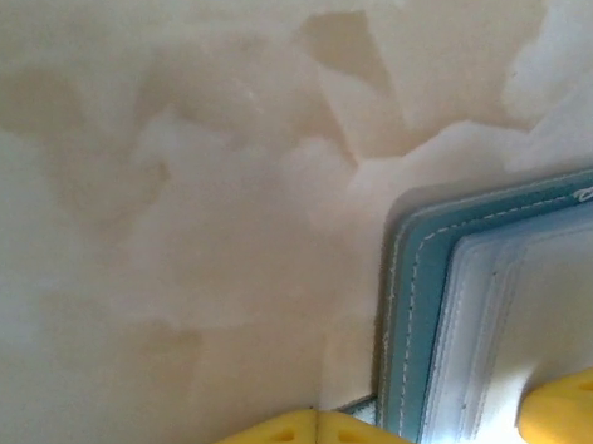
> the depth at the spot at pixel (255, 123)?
63 millimeters.
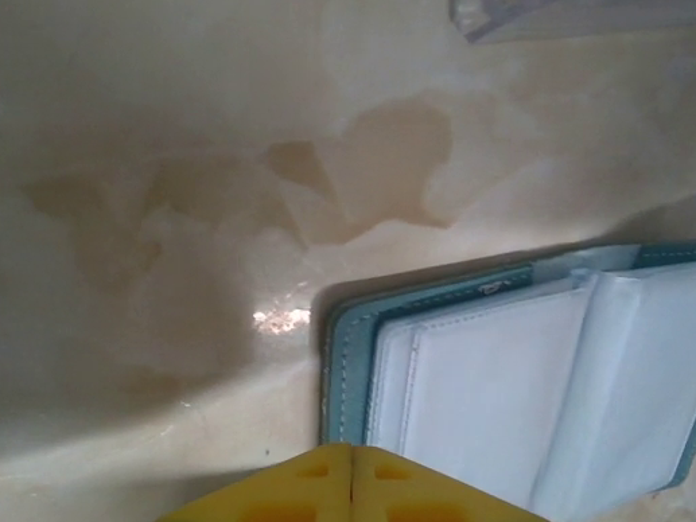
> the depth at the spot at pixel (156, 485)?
103 millimeters.
